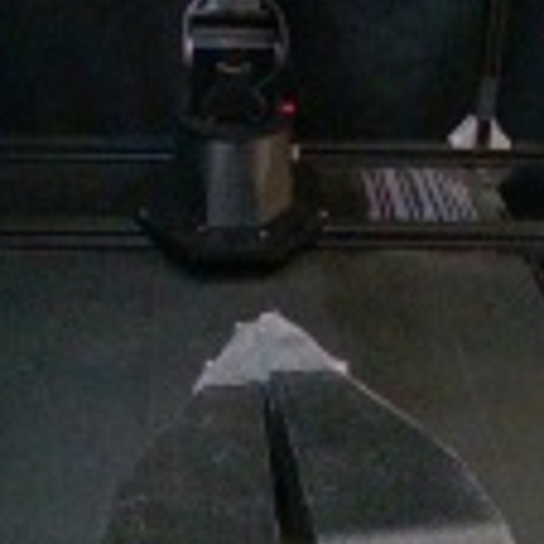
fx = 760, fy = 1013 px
[request] farther from camera: pixel 74,507 than pixel 223,45?
[reply] No
